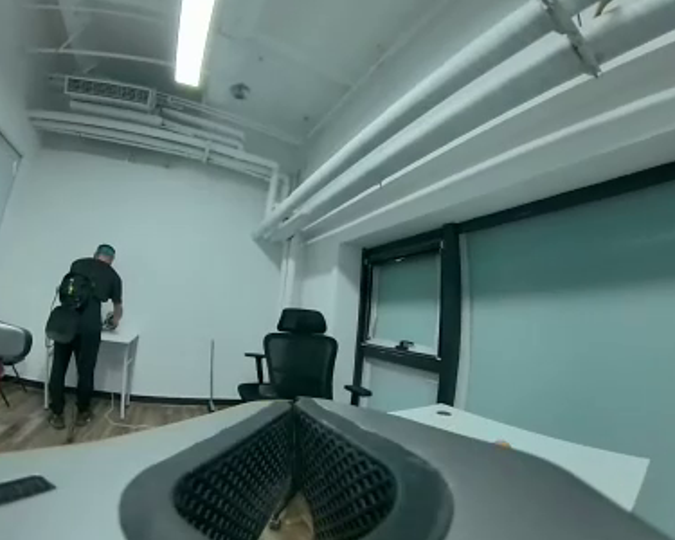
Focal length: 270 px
Is the surface at (191,225) nearer the camera than the surface at (359,31), or is it the reverse?

The surface at (359,31).

Is the surface at (497,274) nearer the camera than the surface at (362,252), or is it the reverse?

The surface at (497,274).

Is the surface at (445,411) nearer the camera than the surface at (314,108), or is it the reverse?

The surface at (445,411).

what depth is the surface at (371,249) at

Approximately 2.46 meters.

I need the actual distance from the surface at (445,411) to the surface at (191,225), not the on-screen one.

Approximately 2.86 meters.

